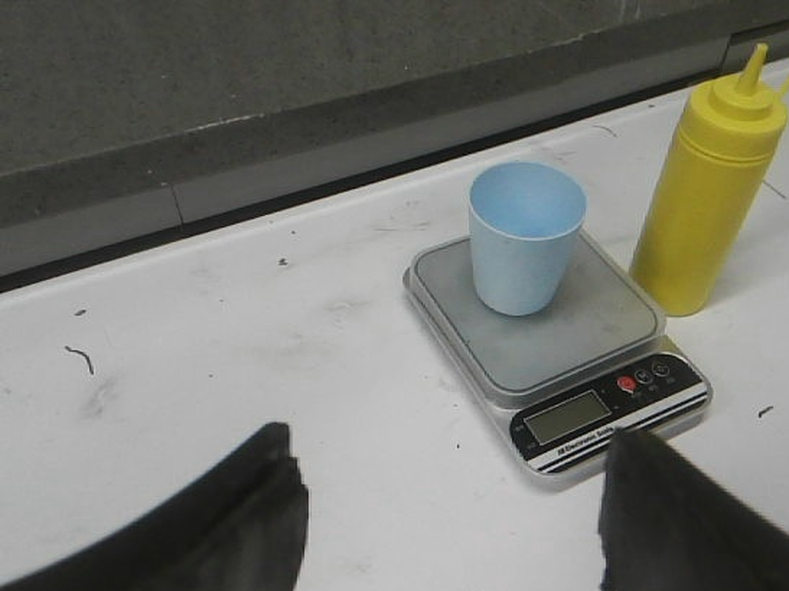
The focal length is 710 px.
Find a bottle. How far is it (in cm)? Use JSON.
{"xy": [732, 121], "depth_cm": 43.2}
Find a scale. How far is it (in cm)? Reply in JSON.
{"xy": [574, 371], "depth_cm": 45.7}
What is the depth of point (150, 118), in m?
0.52
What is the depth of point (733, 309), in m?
0.55
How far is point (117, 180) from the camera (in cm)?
51.1
